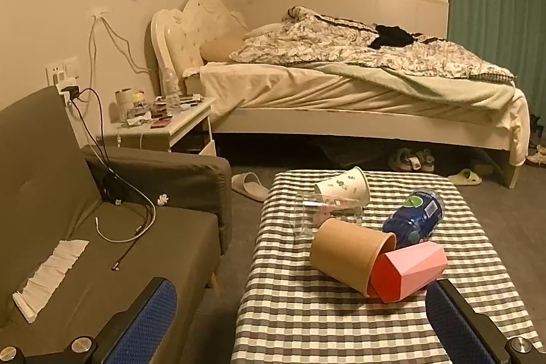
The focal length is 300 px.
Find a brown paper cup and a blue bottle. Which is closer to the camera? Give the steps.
Brown paper cup: at (345, 251), depth ≈ 35.1 cm
Blue bottle: at (416, 218), depth ≈ 41.4 cm
Comparison: 35.1 < 41.4
Closer to the camera: brown paper cup
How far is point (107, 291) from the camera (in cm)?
59.0
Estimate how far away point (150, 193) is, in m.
0.90
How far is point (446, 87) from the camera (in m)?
1.32
